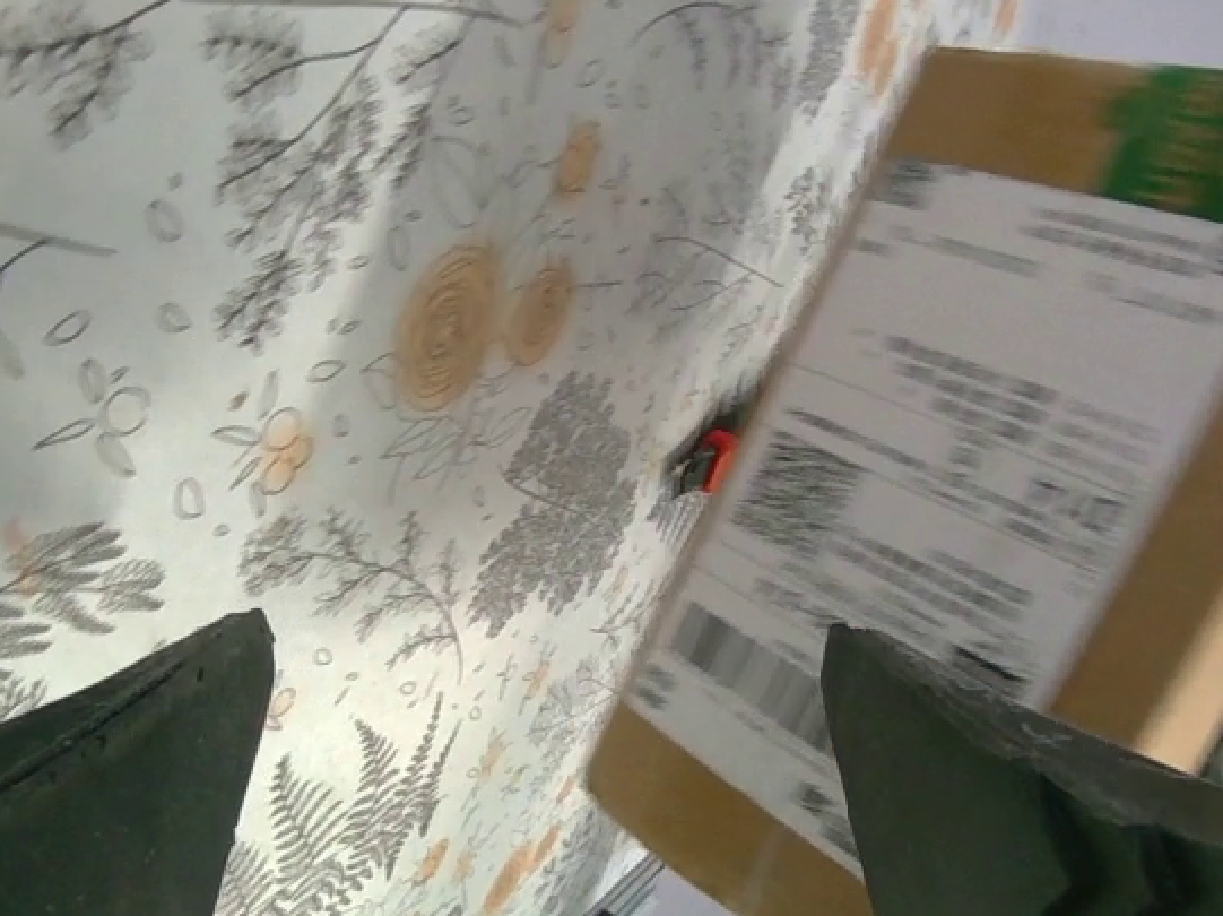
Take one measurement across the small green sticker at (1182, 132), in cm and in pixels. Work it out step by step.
Physical span ≈ 2.4 cm
Edge pixels: (1166, 208), (1196, 68)
Span in pixels = √((1196 − 1166)² + (208 − 68)²) = 143 px
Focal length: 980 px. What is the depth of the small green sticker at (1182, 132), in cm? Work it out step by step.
Distance from the camera = focal length × physical span / span in pixels = 980 × 2.4 / 143 = 16.4 cm
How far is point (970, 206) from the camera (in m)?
0.182
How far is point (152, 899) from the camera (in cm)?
10.5
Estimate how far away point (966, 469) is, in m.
0.177
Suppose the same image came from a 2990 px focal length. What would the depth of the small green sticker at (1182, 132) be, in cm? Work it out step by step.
Distance from the camera = focal length × physical span / span in pixels = 2990 × 2.4 / 143 = 50.2 cm
